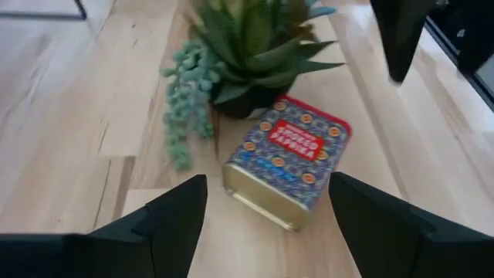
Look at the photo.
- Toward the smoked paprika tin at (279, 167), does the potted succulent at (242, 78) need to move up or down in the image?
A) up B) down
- B
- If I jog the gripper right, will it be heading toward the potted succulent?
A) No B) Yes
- A
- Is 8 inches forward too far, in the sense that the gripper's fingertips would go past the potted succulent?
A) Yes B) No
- A
